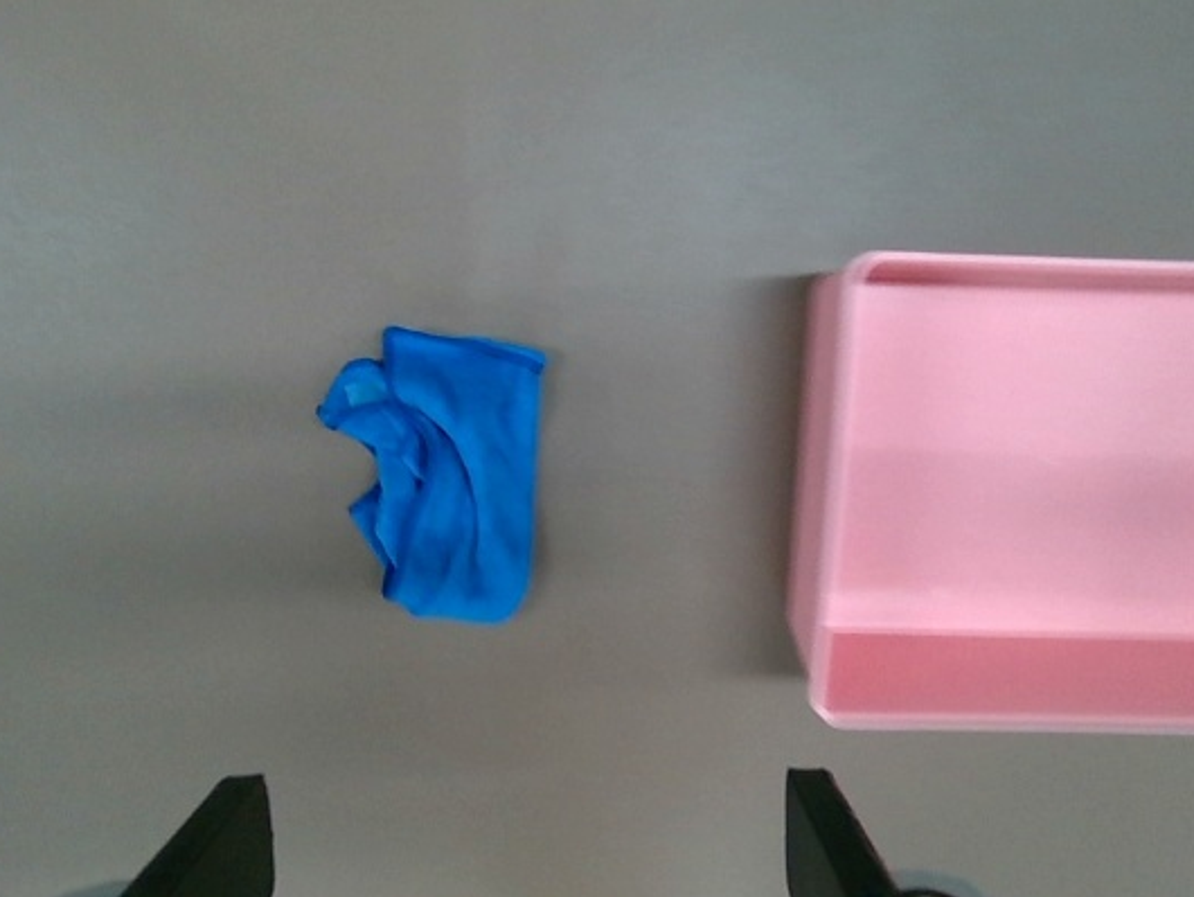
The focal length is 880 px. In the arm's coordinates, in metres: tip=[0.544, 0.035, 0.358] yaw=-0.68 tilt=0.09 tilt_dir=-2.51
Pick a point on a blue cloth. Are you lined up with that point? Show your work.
Blue cloth: pixel (442, 411)
Going straight down, the gripper lands at: (577, 444)
Error right in the image ≈ -0.075 m
Error up in the image ≈ 0.024 m
Image right, in the arm's axes = (cos(yaw), sin(yaw)) = (cos(-0.68), sin(-0.68)) = (0.778, -0.629)
Image up, in the arm's axes = (-sin(yaw), cos(yaw)) = (0.629, 0.778)
Move = error right × image right + error up × image up = -0.075 × (0.778, -0.629) + 0.024 × (0.629, 0.778) = (-0.043, 0.066) m
New position = tip + move = (0.544, 0.035) + (-0.043, 0.066) = (0.501, 0.101) m
Length of the move = √((-0.043)² + 0.066²) = 0.079 m
Lined up (within 0.02 m)? 0.079 ≥ 0.02, so no
